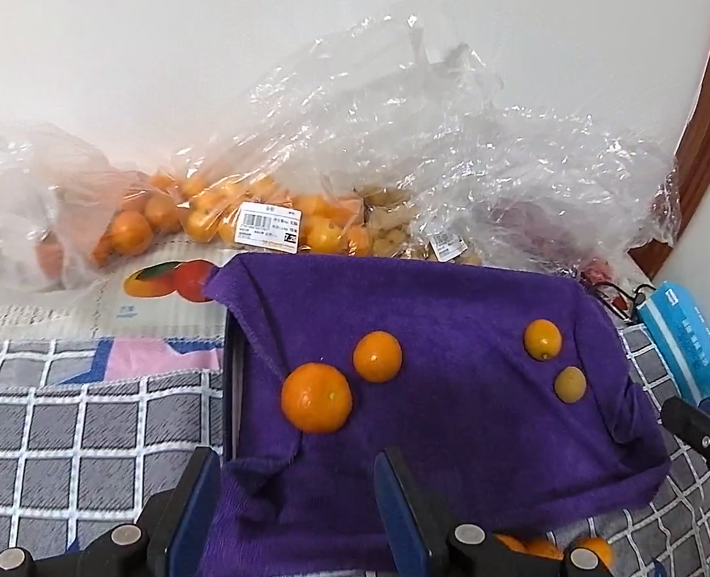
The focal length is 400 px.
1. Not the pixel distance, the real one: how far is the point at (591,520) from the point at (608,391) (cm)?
Approx. 11 cm
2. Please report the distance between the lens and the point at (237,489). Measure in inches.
Approx. 6 in
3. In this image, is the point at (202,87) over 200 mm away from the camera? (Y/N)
Y
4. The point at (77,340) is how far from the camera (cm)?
Approx. 24 cm
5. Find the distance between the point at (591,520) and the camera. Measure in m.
Approx. 0.22 m
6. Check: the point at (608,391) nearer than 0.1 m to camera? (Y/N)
N
